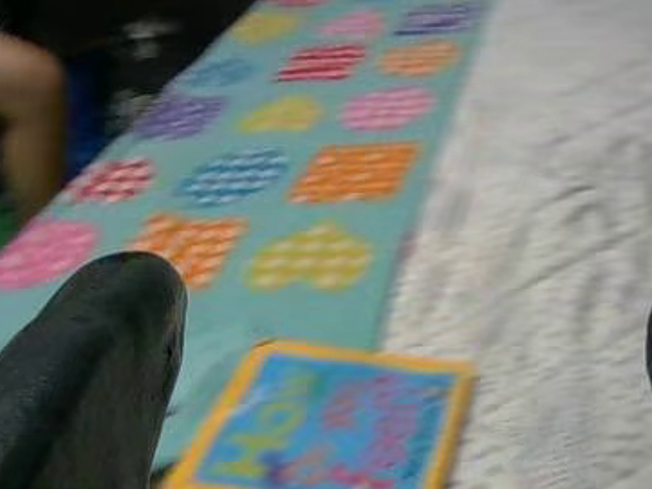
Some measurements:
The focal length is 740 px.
<question>Let me know the depth of the point at (419, 240). Roughly is fine.</question>
<answer>70 centimeters</answer>
<question>Is the point at (309, 183) more distant from the camera than 100 centimeters? Answer yes or no.</question>
<answer>no</answer>
<question>distance the point at (268, 453) and the point at (327, 87)
Roughly is fine.</question>
<answer>67 centimeters</answer>
<question>checking depth order, the point at (268, 453) or the point at (127, 240) nearer the camera?</question>
<answer>the point at (268, 453)</answer>
<question>From the camera, how far is the point at (327, 87)? Roughly is fine.</question>
<answer>106 centimeters</answer>
